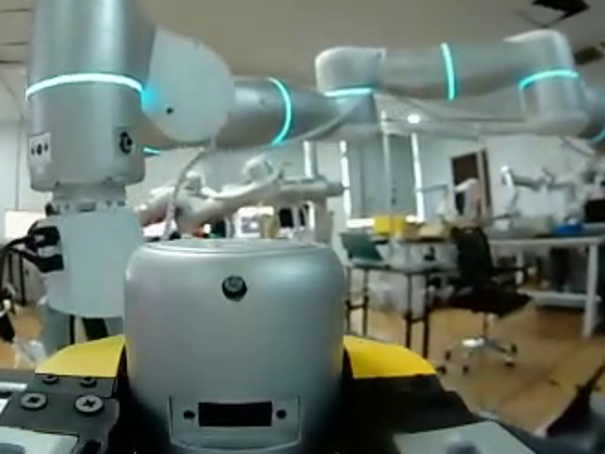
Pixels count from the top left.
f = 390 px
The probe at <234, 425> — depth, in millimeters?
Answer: Around 74 mm.
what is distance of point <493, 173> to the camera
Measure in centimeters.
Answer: Around 514.4 cm.
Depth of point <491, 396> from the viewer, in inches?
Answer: Around 71.7 in.
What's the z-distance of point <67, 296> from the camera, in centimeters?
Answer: Around 25.3 cm.
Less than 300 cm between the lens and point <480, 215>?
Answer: No.
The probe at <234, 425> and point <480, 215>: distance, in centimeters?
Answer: Around 561.6 cm.
